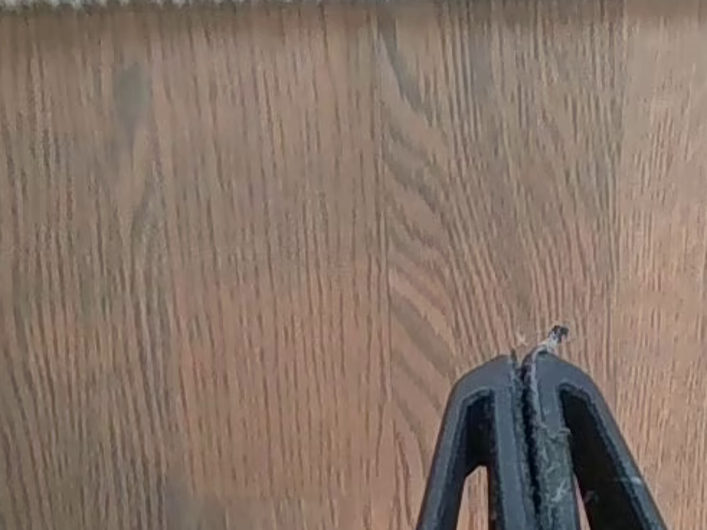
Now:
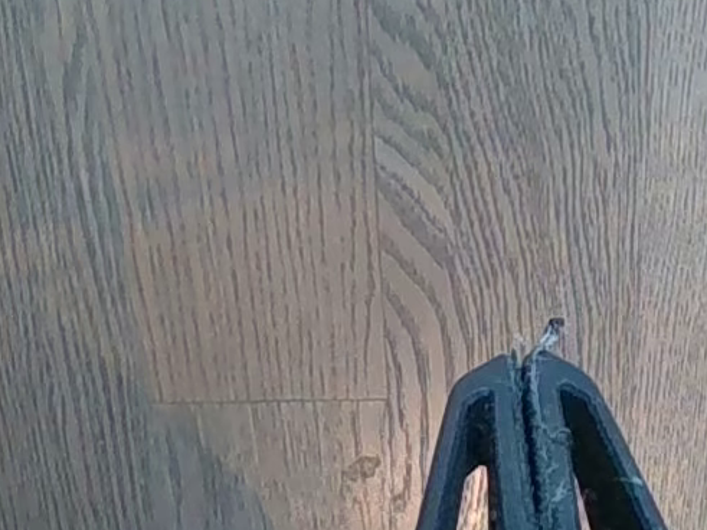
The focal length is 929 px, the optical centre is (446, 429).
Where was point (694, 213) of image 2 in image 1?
[660, 331]
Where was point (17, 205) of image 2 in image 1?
[84, 324]
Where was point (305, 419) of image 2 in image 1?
[323, 514]
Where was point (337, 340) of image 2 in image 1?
[353, 442]
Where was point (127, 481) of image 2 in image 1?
out of view
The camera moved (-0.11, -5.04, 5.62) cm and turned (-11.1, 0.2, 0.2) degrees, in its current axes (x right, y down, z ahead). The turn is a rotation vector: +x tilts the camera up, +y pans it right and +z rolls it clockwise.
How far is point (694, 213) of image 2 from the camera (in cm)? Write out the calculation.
In image 1: (660, 331)
Lens distortion: small
Corrected for the turn = (660, 331) rotated by (11.1, -0.2, -0.2) degrees = (665, 142)
Parallax in y = 142 - 213 = -71 px
Pixels from centre = 142 - 429 = -287 px
Depth = (focal length * move down - pixels from centre * move ahead) / parallax = (929 * (-5.04) - (-287) * 5.62) / (-71) = (-4682.16 - (-1612.94)) / (-71) = -3069.22 / (-71) = 43.2 cm
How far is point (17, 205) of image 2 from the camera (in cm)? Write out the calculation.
In image 1: (84, 324)
Lens distortion: small
Corrected for the turn = (84, 324) rotated by (11.1, -0.2, -0.2) degrees = (64, 136)
Parallax in y = 136 - 205 = -69 px
Pixels from centre = 136 - 429 = -293 px
Depth = (focal length * move down - pixels from centre * move ahead) / parallax = (929 * (-5.04) - (-293) * 5.62) / (-69) = (-4682.16 - (-1646.66)) / (-69) = -3035.5 / (-69) = 44.0 cm
